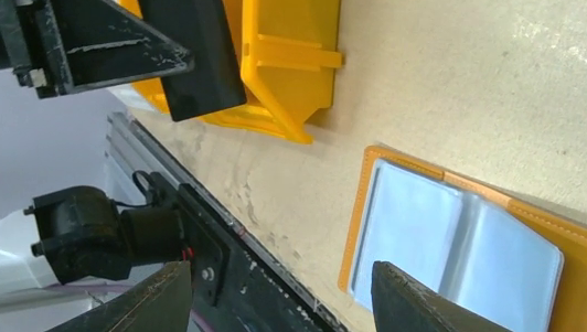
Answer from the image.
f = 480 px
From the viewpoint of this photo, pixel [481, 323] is 0.092 metres away.
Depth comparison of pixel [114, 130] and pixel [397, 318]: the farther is pixel [114, 130].
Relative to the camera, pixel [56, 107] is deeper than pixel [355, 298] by 0.383 metres.
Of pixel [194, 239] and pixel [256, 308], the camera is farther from pixel [194, 239].
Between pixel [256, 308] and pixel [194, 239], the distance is 0.117 metres.
